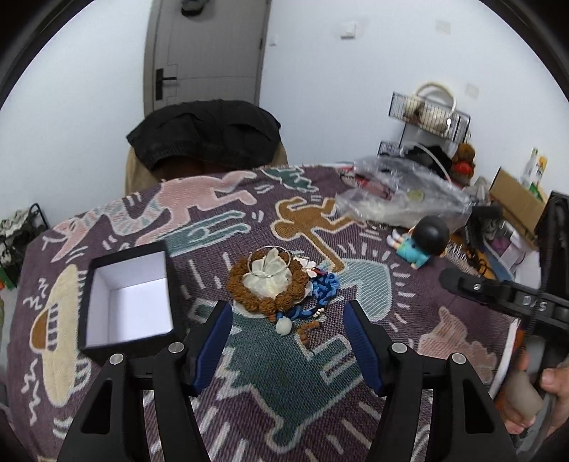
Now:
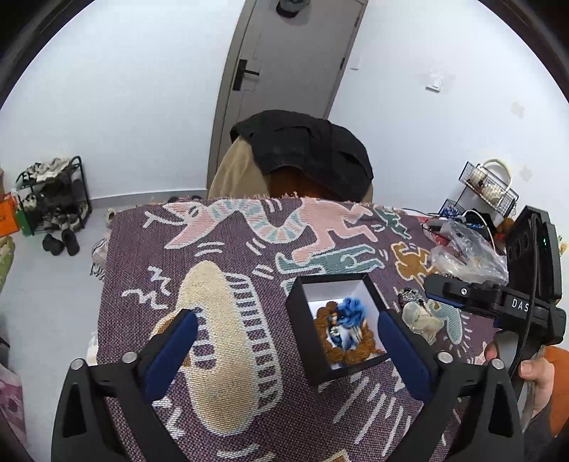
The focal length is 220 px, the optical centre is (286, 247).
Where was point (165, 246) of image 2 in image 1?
[52, 260]
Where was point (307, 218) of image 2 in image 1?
[166, 200]
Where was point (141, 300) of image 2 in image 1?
[31, 305]
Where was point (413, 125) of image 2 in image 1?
[336, 80]
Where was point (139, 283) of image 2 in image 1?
[32, 292]
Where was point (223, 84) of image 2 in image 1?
[145, 98]
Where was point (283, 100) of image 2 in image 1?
[207, 95]
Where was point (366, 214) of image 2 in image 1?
[247, 178]
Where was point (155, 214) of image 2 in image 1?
[49, 237]
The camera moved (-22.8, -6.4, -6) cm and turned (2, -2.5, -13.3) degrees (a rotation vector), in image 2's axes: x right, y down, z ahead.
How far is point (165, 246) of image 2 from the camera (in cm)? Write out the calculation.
In image 1: (52, 260)
Lens distortion: too large to triangulate
Depth by eye ≈ 29.8 cm
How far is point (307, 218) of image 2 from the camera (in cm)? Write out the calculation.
In image 1: (166, 200)
Lens distortion: too large to triangulate
Depth by eye ≈ 43.8 cm
